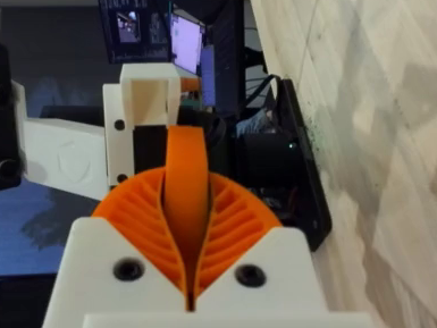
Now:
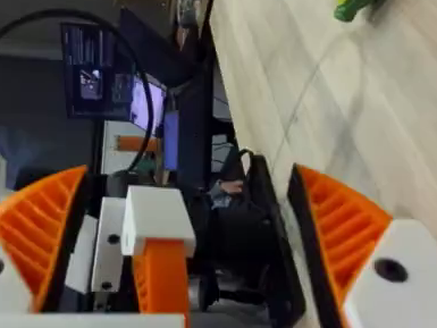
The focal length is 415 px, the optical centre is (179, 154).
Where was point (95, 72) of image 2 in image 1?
[132, 13]
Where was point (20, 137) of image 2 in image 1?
[68, 88]
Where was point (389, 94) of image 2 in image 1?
out of view
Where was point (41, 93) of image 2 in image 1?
[82, 42]
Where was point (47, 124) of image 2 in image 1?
[91, 72]
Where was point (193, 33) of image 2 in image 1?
out of view
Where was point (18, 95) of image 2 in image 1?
[61, 46]
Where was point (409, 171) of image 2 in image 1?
[424, 75]
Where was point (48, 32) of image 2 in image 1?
out of view
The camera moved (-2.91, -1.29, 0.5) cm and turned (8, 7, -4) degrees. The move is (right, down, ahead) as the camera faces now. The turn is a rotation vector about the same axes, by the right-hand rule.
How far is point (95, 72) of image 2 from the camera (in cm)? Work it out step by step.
Match in image 1: (132, 13)
Lens distortion: small
Corrected for the turn = (132, 13) rotated by (-8, -7, 4) degrees = (90, 68)
Shift in x = 90 − 95 = -5 px, too small to triangulate
Depth by eye ≈ 178.3 cm
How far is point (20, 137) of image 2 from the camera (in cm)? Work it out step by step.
Match in image 1: (68, 88)
Lens distortion: small
Corrected for the turn = (68, 88) rotated by (-8, -7, 4) degrees = (17, 135)
Shift in x = 17 − 20 = -3 px, too small to triangulate
Depth by eye ≈ 245.7 cm
